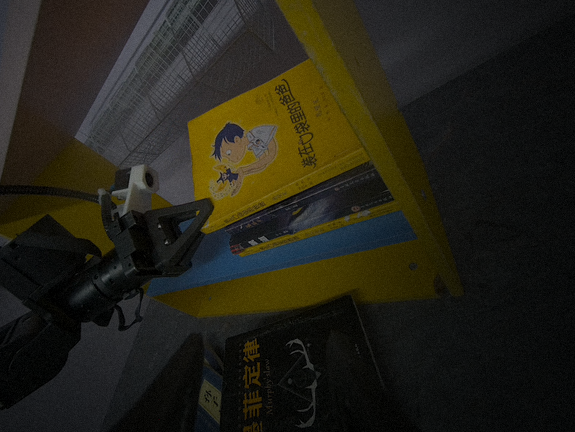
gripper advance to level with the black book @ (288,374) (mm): 119
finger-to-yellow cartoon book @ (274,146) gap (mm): 187
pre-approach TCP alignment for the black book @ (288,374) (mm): 33 to the right; 216 down
